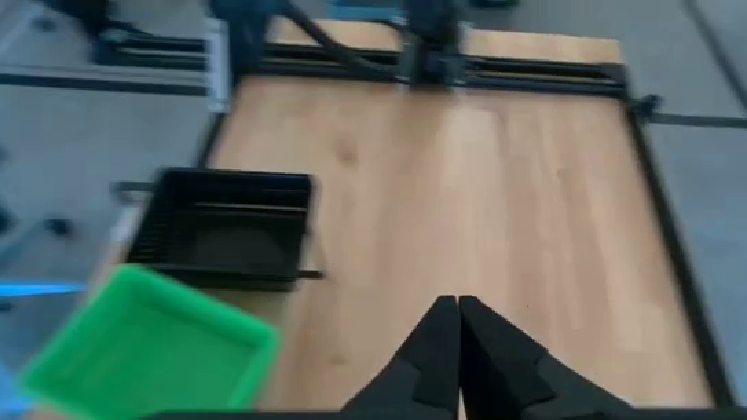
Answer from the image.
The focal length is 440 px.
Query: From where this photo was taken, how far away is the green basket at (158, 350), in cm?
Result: Around 39.2 cm.
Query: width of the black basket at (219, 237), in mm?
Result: Around 156 mm.
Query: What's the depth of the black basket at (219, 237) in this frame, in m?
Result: Around 0.473 m.
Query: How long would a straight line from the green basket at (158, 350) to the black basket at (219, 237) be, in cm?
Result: Around 13.2 cm.
